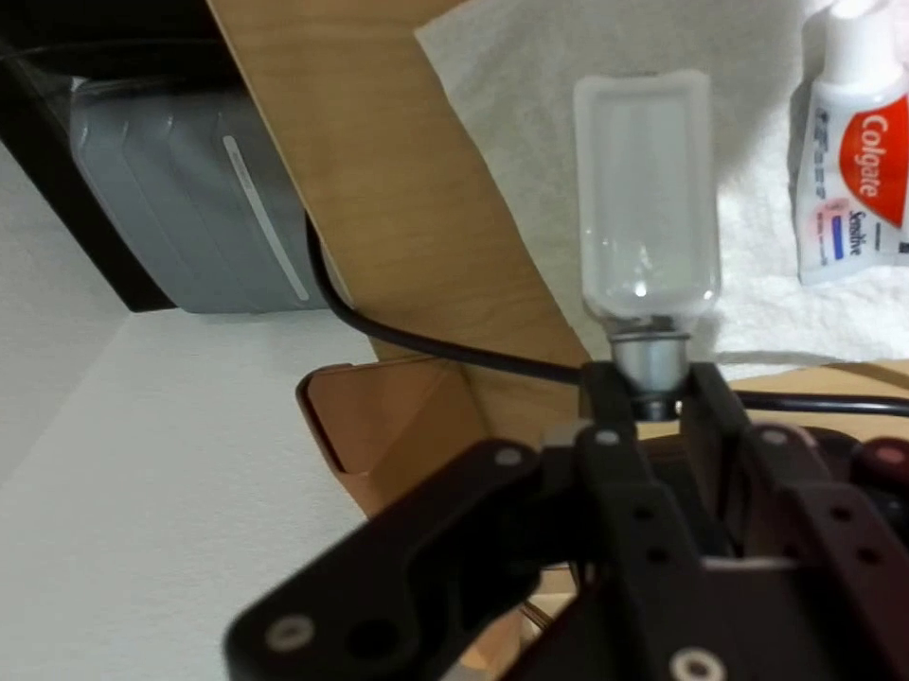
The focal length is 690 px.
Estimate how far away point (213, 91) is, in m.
0.837
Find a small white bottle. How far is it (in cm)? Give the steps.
Pixel: (648, 200)
Endpoints: (641, 76), (657, 414)
Size in pixels = √((657 - 641)² + (414 - 76)²) = 338 px
Actual size ≈ 7.6 cm
Distance from the camera = focal length × actual size / size in pixels = 690 × 7.6 / 338 = 15.5 cm
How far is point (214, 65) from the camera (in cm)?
78.7
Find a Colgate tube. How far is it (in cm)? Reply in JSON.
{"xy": [861, 175], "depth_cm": 21.3}
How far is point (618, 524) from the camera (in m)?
0.095
